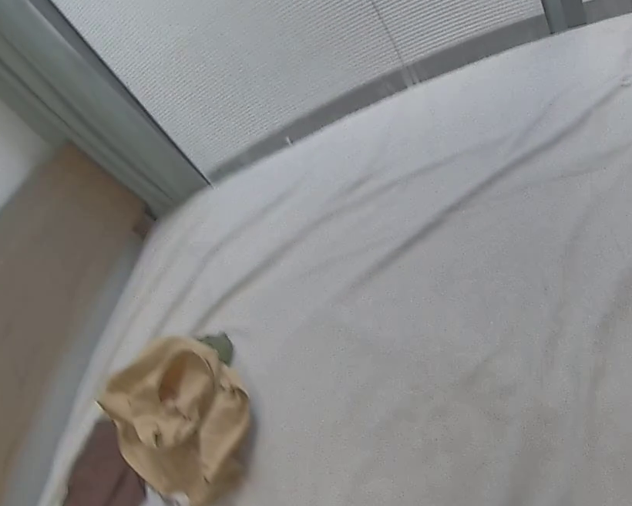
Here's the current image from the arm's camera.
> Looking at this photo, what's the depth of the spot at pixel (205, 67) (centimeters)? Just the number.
135.9
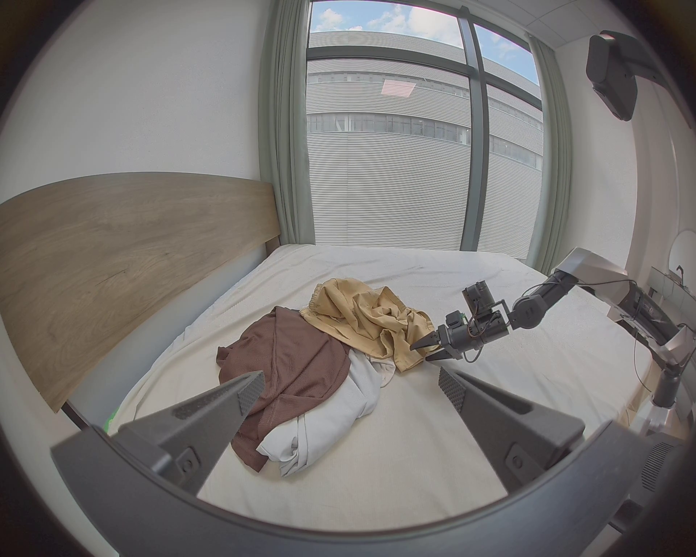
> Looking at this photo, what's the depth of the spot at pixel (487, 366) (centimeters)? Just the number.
38.0
